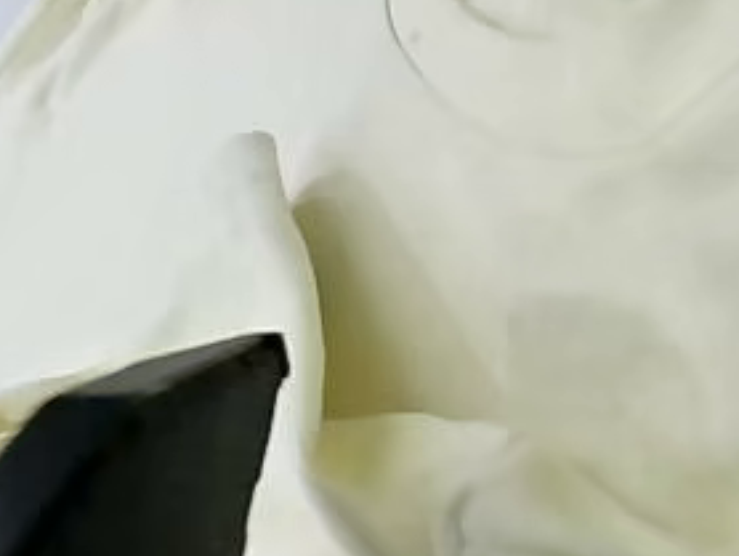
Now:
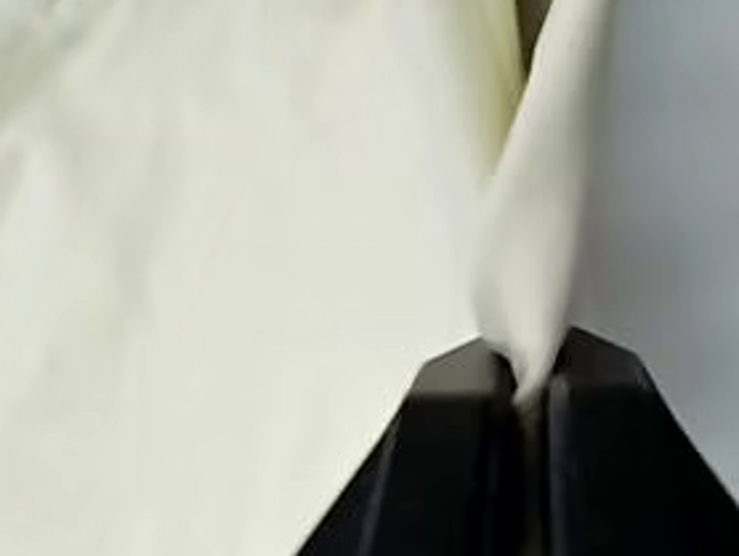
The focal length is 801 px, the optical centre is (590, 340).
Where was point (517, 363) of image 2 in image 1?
moved
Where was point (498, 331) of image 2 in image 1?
moved
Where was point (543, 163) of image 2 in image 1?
moved
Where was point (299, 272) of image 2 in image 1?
[255, 287]
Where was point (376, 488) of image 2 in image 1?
on the gripper
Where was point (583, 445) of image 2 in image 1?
on the gripper
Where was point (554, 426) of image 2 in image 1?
on the gripper
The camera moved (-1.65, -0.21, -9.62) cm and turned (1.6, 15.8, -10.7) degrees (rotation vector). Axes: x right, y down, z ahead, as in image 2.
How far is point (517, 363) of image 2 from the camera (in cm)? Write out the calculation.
Same point in image 1: it moved, so can't triangulate
Depth by eye: about 8.0 cm
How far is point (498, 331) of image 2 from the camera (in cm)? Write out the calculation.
Same point in image 1: it moved, so can't triangulate
Depth by eye: about 8.1 cm
